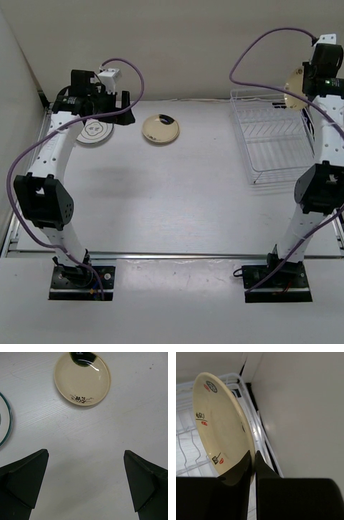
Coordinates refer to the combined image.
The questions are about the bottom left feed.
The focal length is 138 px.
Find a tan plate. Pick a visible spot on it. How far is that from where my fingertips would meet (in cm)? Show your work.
Where the fingertips would meet: pixel (85, 452), depth ≈ 14.9 cm
Tan plate: pixel (82, 381), depth ≈ 38.0 cm
Ahead = object depth − fingertip depth = 38.0 − 14.9 = 23.1 cm
Right of the fingertips ≈ -1.6 cm
Down from the fingertips ≈ -17.0 cm
Total distance = √(ahead² + right² + down²) = √(23.1² + (-1.6)² + (-17.0)²) = 28.7 cm
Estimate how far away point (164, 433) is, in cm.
45.0
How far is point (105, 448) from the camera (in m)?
0.40
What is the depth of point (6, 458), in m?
0.34
